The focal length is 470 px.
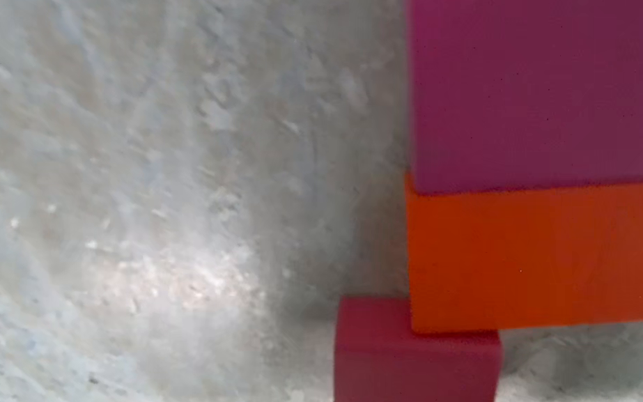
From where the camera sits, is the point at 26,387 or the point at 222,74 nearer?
the point at 222,74

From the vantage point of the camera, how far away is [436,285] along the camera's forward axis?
0.076 m

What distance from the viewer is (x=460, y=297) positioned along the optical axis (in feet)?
0.250

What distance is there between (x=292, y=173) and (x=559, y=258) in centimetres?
5.0

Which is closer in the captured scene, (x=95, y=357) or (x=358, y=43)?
(x=358, y=43)

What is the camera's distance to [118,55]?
8.8cm

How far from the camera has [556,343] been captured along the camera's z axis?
98mm

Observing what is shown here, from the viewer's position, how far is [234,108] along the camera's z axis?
3.49 inches

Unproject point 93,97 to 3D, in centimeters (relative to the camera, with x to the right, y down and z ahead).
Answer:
(-3.9, -1.7, 9.0)

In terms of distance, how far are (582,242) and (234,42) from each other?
0.219 ft

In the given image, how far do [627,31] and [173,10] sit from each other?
7.1cm

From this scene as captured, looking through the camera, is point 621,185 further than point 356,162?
No

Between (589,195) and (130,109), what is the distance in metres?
0.080

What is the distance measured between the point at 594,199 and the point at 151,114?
0.078 meters

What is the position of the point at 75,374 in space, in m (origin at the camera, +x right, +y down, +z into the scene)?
(-0.053, 0.036, 0.109)

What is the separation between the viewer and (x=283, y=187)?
92 mm

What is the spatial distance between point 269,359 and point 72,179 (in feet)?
0.167

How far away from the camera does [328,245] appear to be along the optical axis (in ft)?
0.313

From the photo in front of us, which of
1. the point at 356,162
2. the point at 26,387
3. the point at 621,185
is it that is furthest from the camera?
the point at 26,387

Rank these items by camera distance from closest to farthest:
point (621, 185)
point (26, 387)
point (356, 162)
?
1. point (621, 185)
2. point (356, 162)
3. point (26, 387)

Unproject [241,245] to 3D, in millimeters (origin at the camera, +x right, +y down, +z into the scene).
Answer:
(-15, 9, 97)

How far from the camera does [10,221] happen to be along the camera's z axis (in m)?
0.099

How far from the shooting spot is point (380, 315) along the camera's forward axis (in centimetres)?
8.7
